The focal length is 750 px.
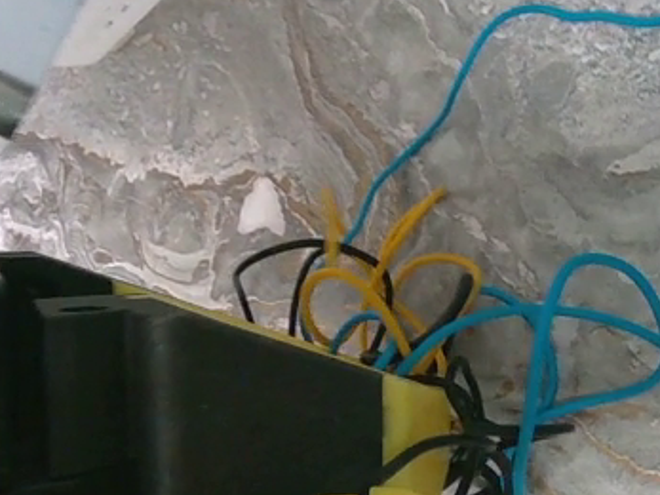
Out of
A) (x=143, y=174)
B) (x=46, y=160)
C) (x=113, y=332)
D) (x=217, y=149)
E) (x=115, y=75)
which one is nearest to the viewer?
(x=113, y=332)

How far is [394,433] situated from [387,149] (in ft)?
0.334

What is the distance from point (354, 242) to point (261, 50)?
0.077 m

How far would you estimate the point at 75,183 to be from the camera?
1.031 feet

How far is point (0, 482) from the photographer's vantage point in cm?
8.1

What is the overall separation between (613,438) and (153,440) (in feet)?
0.307

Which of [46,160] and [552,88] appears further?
[46,160]

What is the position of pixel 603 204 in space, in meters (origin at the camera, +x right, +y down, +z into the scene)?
(0.056, -0.009, 0.149)

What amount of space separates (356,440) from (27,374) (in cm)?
4.3

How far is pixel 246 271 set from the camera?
0.227 meters

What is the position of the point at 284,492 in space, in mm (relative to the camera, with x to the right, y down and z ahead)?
(-6, 32, 97)

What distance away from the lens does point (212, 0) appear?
10.14 inches

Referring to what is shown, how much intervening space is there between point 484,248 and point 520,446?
0.046 metres

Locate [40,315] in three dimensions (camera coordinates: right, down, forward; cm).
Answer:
(-3.4, 0.8, 8.9)

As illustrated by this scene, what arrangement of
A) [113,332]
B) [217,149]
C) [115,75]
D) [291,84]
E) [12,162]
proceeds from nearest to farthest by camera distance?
1. [113,332]
2. [291,84]
3. [217,149]
4. [115,75]
5. [12,162]

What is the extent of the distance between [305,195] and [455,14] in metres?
0.065

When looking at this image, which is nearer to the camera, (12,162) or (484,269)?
(484,269)

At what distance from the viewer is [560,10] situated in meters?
0.162

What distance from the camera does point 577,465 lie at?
147 millimetres

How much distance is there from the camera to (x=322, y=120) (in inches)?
8.33

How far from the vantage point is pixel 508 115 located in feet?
0.550

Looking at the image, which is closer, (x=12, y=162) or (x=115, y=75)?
(x=115, y=75)

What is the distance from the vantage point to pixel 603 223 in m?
0.149
